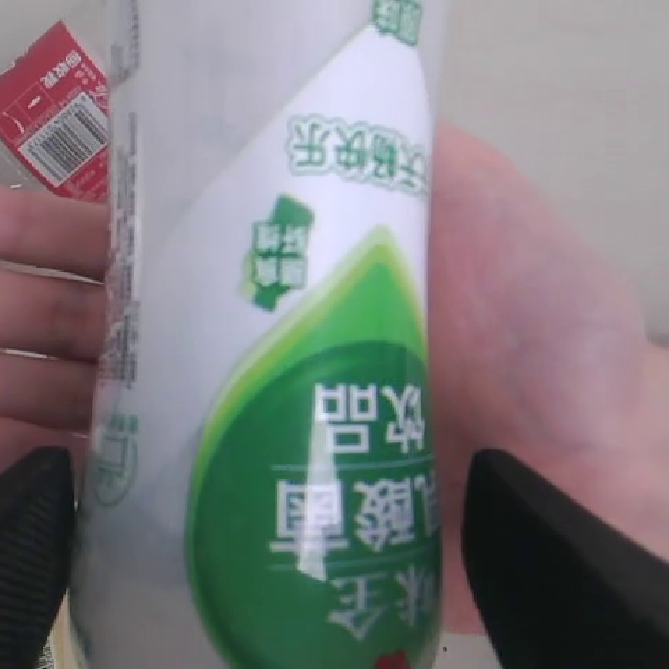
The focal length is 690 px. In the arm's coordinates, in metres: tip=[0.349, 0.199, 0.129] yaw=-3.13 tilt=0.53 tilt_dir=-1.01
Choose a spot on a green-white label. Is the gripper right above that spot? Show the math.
Green-white label: pixel (285, 350)
Where the gripper would land: (276, 500)
Error right in the picture ≈ 0.009 m
Error up in the picture ≈ 0.026 m
Picture right, in the arm's axes = (cos(yaw), sin(yaw)) = (cos(-3.13), sin(-3.13)) = (-1.000, -0.012)
Picture up, in the arm's axes = (-sin(yaw), cos(yaw)) = (0.012, -1.000)
Move = error right × picture right + error up × picture up = 0.009 × (-1.000, -0.012) + 0.026 × (0.012, -1.000) = (-0.009, -0.026) m
Target = tip + move = (0.349, 0.199) + (-0.009, -0.026) = (0.340, 0.173) m
Length of the move = √((-0.009)² + (-0.026)²) = 0.028 m
Lined up (within 0.02 m)? 0.028 ≥ 0.02, so no
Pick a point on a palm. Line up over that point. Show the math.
Palm: pixel (535, 321)
Where the gripper would land: (276, 500)
Error right in the picture ≈ 0.045 m
Error up in the picture ≈ 0.033 m
Picture right, in the arm's axes = (cos(yaw), sin(yaw)) = (cos(-3.13), sin(-3.13)) = (-1.000, -0.012)
Picture up, in the arm's axes = (-sin(yaw), cos(yaw)) = (0.012, -1.000)
Move = error right × picture right + error up × picture up = 0.045 × (-1.000, -0.012) + 0.033 × (0.012, -1.000) = (-0.045, -0.034) m
Target = tip + move = (0.349, 0.199) + (-0.045, -0.034) = (0.304, 0.165) m
Length of the move = √((-0.045)² + (-0.034)²) = 0.056 m
Lined up before moving (within 0.02 m)? 0.056 ≥ 0.02, so no
